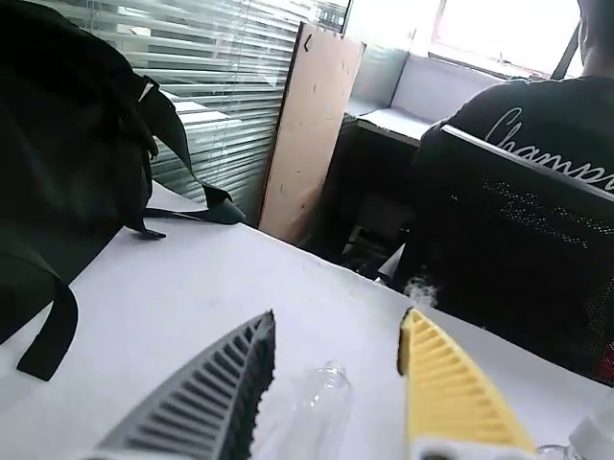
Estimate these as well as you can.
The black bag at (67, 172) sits 40.8 centimetres from the camera.
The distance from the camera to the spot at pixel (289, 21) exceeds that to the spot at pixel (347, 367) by 53.3 centimetres.
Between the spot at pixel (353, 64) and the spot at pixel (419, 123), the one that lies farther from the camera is the spot at pixel (419, 123).
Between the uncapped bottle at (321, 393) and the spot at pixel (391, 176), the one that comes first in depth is the uncapped bottle at (321, 393).
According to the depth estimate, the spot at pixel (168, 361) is 33.8 centimetres from the camera.
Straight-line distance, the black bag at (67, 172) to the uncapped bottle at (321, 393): 30.6 centimetres.
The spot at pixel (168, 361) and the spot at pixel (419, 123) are 166.8 centimetres apart.
